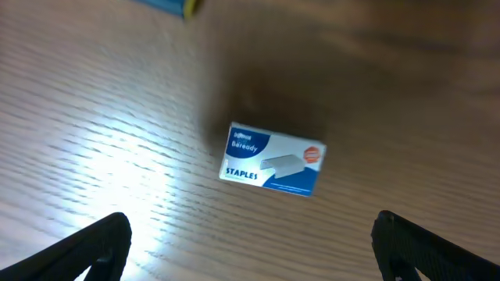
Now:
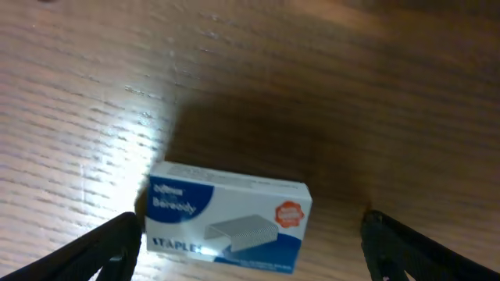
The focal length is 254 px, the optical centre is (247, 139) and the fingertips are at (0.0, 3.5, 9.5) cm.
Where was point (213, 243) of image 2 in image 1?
[264, 172]
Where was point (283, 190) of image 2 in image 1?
[308, 141]
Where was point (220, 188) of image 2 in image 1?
[273, 136]
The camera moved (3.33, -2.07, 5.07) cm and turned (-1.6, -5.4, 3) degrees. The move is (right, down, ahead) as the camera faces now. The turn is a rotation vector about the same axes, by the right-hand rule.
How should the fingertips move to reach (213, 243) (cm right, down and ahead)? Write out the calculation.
Same point in image 1: (264, 172)
Lens distortion: small
Corrected for the turn = (264, 172) rotated by (1.6, 5.4, -3) degrees = (290, 164)
Disparity in y = 164 − 243 = -79 px
Pixels from centre = 164 − 139 = 25 px
Depth = (focal length × move down − pixels from centre × move ahead) / disparity = (254 × (-2.07) − 25 × 5.07) / (-79) = (-525.78 − 126.75) / (-79) = -652.53 / (-79) = 8.3 cm
Right of the camera = (x − centre x) × depth / focal length = (213 − 247) × 8.3 / 254 = -1.1 cm
Down from the camera = (y − centre y) × depth / focal length = (243 − 139) × 8.3 / 254 = 3.4 cm
From the fingertips = (right, down, depth) − fingertips = (-1.1, 3.4, 8.3) − (0.0, 3.5, 9.5) = (-1.1, -0.1, -1.2) cm
Between the fingers? yes
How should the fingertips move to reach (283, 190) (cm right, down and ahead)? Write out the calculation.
Same point in image 1: (308, 141)
Lens distortion: small
Corrected for the turn = (308, 141) rotated by (1.6, 5.4, -3) degrees = (334, 130)
Disparity in y = 130 − 190 = -60 px
Pixels from centre = 130 − 139 = -9 px
Depth = (focal length × move down − pixels from centre × move ahead) / disparity = (254 × (-2.07) − (-9) × 5.07) / (-60) = (-525.78 − (-45.63)) / (-60) = -480.15 / (-60) = 8.0 cm
Right of the camera = (x − centre x) × depth / focal length = (283 − 247) × 8.0 / 254 = 1.1 cm
Down from the camera = (y − centre y) × depth / focal length = (190 − 139) × 8.0 / 254 = 1.6 cm
From the fingertips = (right, down, depth) − fingertips = (1.1, 1.6, 8.0) − (0.0, 3.5, 9.5) = (1.1, -1.9, -1.5) cm
Between the fingers? no
